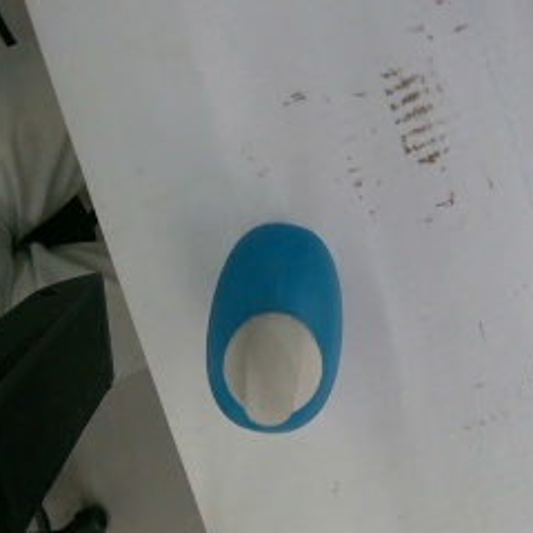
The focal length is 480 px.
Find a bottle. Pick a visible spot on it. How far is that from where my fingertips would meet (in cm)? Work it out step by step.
Where the fingertips would meet: at (319, 293), depth: about 11.2 cm
Bottle: at (276, 323), depth: about 16.0 cm
Forward = object depth - fingertip depth = 16.0 - 11.2 = 4.8 cm
Right of the fingertips: about -1.0 cm
Down from the fingertips: about 1.3 cm
Distance = sqrt(forward^2 + right^2 + down^2) = sqrt(4.8^2 + (-1.0)^2 + 1.3^2) = 5.1 cm
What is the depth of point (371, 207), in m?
0.347
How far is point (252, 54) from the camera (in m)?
0.343
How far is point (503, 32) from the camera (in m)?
0.342
